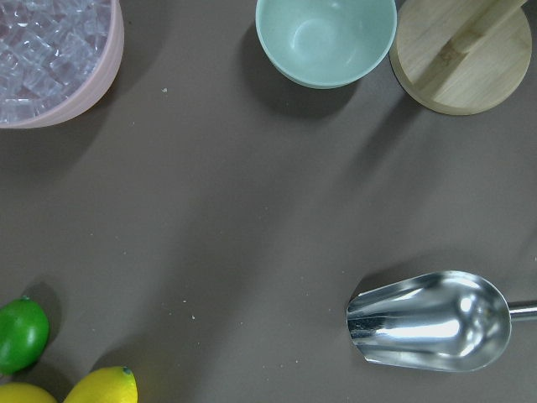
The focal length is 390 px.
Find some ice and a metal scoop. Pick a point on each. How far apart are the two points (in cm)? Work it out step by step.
Ice: at (53, 39), depth ≈ 37.2 cm
Metal scoop: at (442, 321), depth ≈ 38.2 cm
Difference in the image plane ≈ 46.7 cm
Depth difference = 38.2 - 37.2 = 1.0 cm
Total distance = √(difference in the image plane² + depth difference²) = √(46.7² + 1.0²) = 46.7 cm
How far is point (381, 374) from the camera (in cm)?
40.5
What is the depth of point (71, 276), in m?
0.414
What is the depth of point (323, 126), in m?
0.419
